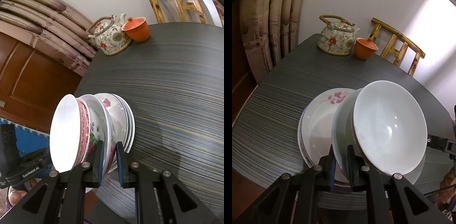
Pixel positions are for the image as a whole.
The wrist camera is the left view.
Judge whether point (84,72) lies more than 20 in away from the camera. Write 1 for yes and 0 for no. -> 1
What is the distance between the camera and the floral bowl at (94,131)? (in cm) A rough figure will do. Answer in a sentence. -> The range from the camera to the floral bowl at (94,131) is 11 cm.
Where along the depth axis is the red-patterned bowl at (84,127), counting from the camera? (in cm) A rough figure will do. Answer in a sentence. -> The depth of the red-patterned bowl at (84,127) is 10 cm.
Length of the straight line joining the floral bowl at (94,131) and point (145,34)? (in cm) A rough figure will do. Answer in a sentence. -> The distance separating the floral bowl at (94,131) and point (145,34) is roughly 32 cm.
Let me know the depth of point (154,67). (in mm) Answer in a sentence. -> The estimated depth of point (154,67) from the camera is 228 mm.
